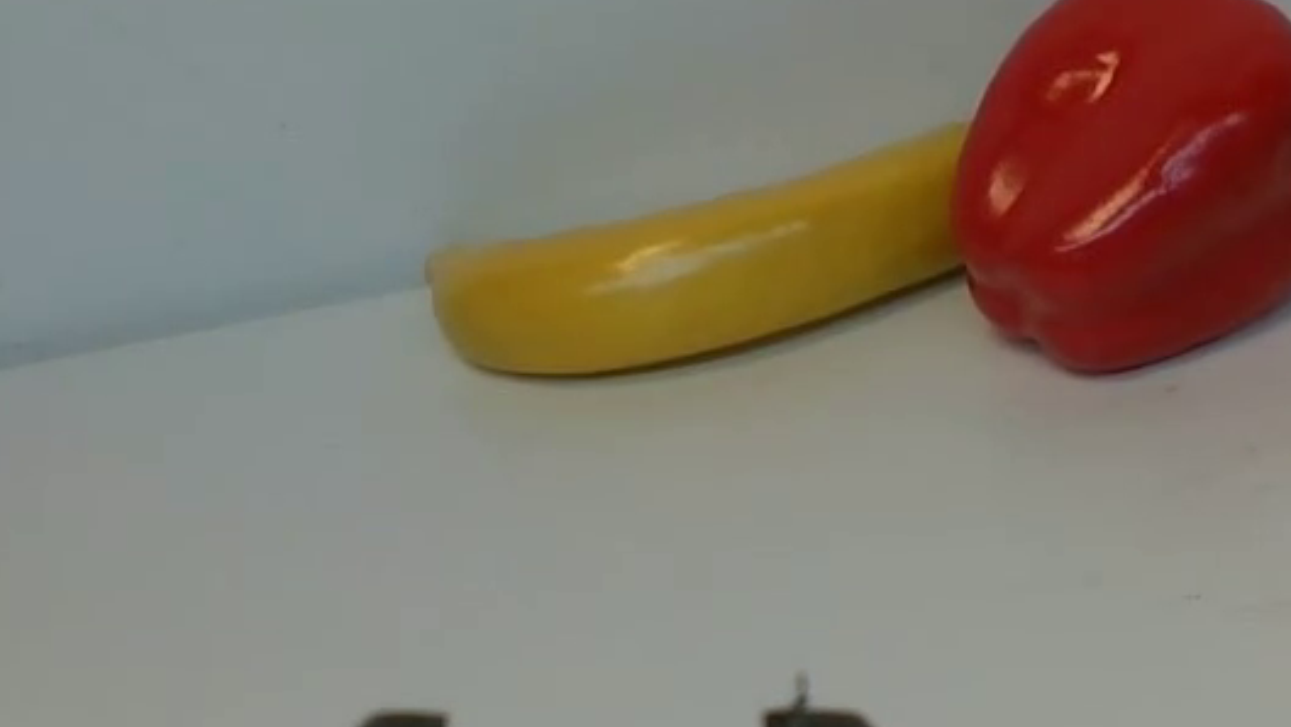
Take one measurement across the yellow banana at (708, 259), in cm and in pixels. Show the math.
Actual size ~ 3.5 cm
Opposite edges: (695, 202), (730, 347)
Size in pixels = sqrt((730 - 695)**2 + (347 - 202)**2) = 149 px
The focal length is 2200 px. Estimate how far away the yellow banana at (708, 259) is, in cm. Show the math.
Distance from the camera = focal length * actual size / size in pixels = 2200 * 3.5 / 149 = 51.7 cm
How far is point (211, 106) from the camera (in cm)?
56.9
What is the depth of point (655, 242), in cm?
50.9
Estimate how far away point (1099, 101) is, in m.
0.475
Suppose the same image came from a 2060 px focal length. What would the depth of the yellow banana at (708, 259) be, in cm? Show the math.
Distance from the camera = focal length * actual size / size in pixels = 2060 * 3.5 / 149 = 48.4 cm
